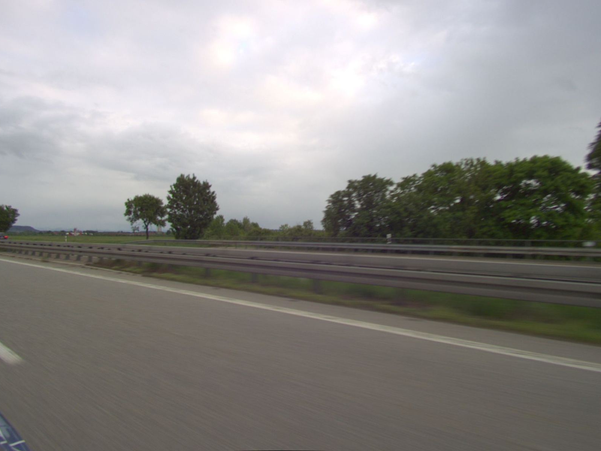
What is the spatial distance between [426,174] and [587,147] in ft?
50.6

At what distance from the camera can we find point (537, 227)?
116 feet

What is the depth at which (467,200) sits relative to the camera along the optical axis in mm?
34810

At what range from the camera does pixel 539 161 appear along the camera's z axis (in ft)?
116

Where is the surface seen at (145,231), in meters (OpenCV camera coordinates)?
(-23.69, 0.86, 56.16)

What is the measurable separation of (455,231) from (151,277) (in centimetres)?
2968

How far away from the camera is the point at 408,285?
6755 millimetres

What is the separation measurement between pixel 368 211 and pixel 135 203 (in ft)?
120

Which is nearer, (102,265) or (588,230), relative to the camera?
(102,265)

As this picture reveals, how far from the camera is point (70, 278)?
1166 centimetres

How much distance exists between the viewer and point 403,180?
3641 centimetres

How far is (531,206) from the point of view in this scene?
112 feet

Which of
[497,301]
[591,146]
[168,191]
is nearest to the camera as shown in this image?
[497,301]

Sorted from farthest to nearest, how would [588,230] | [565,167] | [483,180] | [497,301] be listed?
[588,230] → [483,180] → [565,167] → [497,301]

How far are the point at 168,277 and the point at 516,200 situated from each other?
41.2 metres

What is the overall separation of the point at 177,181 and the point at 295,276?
45778mm

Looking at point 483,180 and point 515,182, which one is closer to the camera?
point 515,182

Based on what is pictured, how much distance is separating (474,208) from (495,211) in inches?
105

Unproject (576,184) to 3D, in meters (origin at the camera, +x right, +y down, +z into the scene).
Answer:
(23.90, -3.44, 33.66)

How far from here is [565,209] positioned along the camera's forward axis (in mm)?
33849

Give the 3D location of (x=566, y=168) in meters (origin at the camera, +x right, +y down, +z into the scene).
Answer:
(23.72, -4.91, 34.64)

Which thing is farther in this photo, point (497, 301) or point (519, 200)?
point (519, 200)

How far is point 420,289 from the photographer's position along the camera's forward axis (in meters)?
6.60
